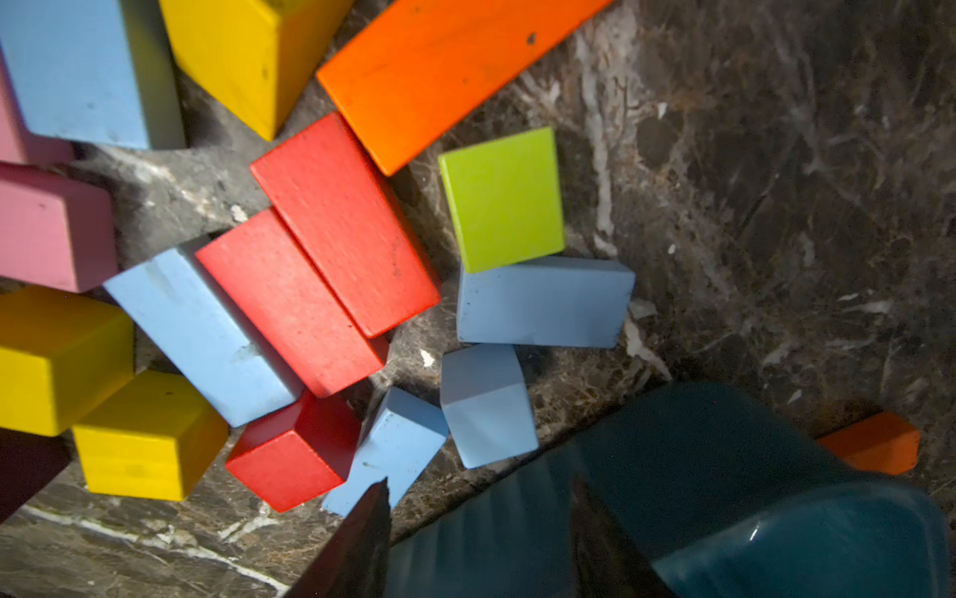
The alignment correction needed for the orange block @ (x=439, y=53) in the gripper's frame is 1.0 cm left and 10.4 cm up.
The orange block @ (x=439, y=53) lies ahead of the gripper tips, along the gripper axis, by 4.1 cm.
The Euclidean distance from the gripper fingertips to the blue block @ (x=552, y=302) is 6.3 cm.
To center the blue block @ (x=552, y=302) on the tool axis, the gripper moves 2.7 cm right and 3.7 cm up.
